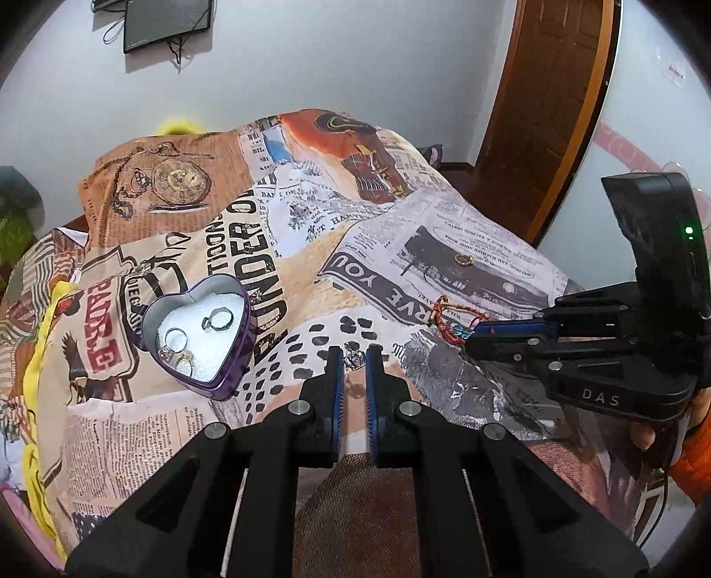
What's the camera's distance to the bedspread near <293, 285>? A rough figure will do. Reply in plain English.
It's about 25 centimeters away.
